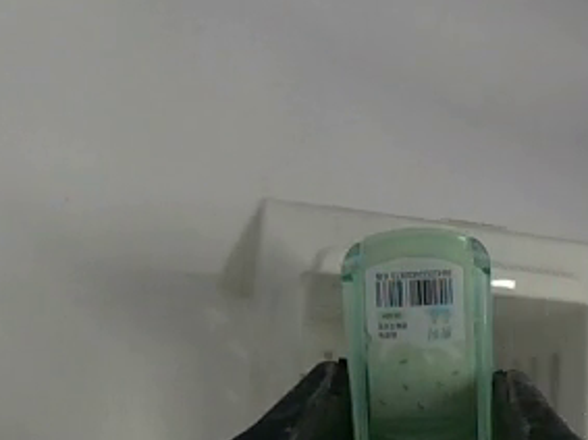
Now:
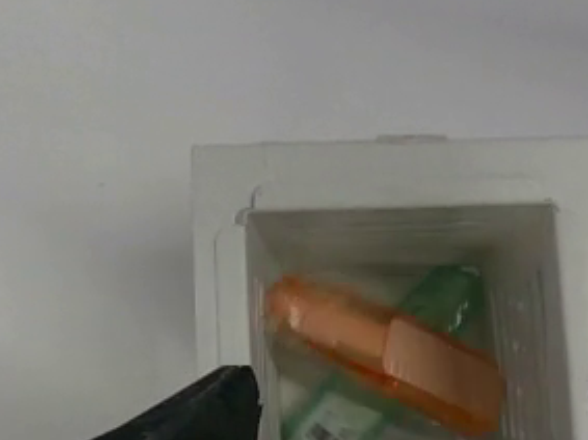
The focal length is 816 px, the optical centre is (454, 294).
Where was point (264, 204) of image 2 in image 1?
[333, 266]
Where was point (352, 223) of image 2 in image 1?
hidden
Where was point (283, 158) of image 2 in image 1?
[356, 225]
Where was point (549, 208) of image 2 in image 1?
out of view
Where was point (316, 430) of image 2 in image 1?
moved
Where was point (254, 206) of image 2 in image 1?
[322, 269]
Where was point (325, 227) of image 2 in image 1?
hidden
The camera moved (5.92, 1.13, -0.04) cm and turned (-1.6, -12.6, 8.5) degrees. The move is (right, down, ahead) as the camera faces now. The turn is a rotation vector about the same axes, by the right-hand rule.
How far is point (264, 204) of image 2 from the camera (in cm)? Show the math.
Same point in image 1: (333, 266)
Lens distortion: small
Without the rotation = (333, 266) rotated by (1.6, 12.6, -8.5) degrees = (508, 248)
Shift in x = 508 - 264 = 244 px
Pixels from centre = 508 - 454 = 54 px
Depth = (focal length * move right - pixels from centre * move ahead) / shift = (816 * 5.92 - 54 * (-0.04)) / 244 = (4830.72 - (-2.16)) / 244 = 4832.88 / 244 = 19.8 cm
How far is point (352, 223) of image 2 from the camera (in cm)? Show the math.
Same point in image 1: hidden, so can't triangulate
Depth ≈ 21.9 cm
